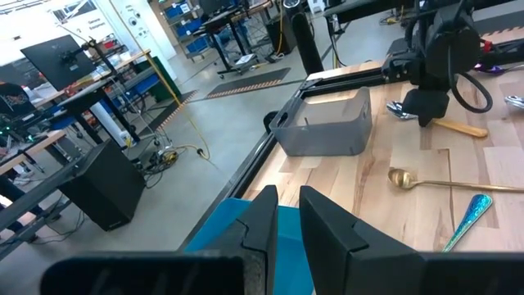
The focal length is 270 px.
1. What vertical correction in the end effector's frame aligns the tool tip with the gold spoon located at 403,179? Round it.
Go 5 in down.
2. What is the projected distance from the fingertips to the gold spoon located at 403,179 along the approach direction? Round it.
11 in more.
